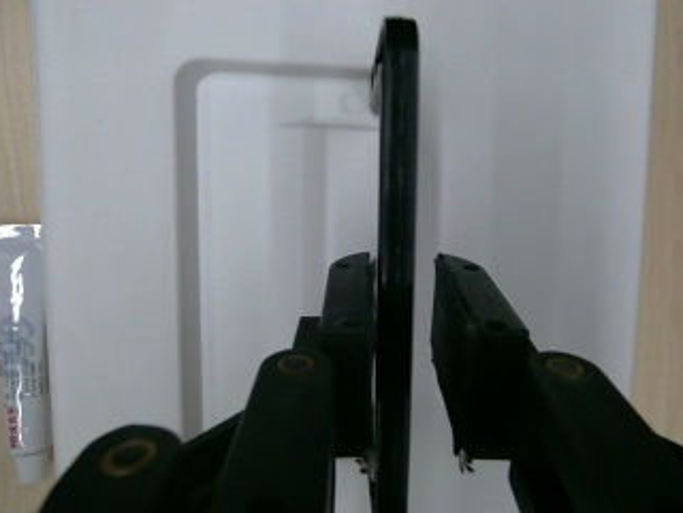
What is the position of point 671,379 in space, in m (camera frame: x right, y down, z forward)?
(0.237, 0.088, 0.323)

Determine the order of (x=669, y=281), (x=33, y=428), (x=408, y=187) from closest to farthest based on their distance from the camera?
(x=408, y=187)
(x=33, y=428)
(x=669, y=281)

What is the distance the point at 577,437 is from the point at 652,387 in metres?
0.34

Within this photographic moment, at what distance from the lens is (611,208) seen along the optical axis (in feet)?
0.54

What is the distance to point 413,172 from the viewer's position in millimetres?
89

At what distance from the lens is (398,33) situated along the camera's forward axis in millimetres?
86

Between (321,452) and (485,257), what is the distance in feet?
0.40

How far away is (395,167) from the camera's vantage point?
0.289 feet

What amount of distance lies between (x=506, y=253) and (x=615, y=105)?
65 mm

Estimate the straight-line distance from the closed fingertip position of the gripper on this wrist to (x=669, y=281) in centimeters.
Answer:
29.6

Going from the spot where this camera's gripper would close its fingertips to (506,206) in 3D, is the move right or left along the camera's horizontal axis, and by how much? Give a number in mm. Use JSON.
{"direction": "right", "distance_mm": 45}

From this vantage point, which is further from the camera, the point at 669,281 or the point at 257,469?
the point at 669,281

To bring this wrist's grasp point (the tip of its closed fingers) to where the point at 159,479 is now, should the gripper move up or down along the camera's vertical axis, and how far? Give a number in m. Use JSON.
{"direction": "down", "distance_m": 0.016}

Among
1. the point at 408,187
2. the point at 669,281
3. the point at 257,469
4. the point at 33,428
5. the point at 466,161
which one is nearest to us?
the point at 257,469

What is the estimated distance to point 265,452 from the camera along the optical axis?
54 millimetres

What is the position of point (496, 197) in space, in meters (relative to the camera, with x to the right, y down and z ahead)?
(0.054, -0.020, 0.159)

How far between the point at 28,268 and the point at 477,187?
0.751ft

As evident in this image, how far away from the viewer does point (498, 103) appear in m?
0.15

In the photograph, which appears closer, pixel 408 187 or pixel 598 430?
pixel 598 430

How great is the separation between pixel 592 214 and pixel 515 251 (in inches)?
1.25

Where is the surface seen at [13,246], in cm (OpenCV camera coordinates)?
(-17.1, -0.5, 24.5)

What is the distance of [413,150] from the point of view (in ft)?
0.29

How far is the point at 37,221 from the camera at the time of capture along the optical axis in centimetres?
24.8

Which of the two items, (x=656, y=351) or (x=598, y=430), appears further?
(x=656, y=351)

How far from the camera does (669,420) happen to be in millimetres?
326

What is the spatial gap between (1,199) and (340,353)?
0.820ft

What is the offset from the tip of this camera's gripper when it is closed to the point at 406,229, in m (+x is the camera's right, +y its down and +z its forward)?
(0.000, -0.014, -0.023)
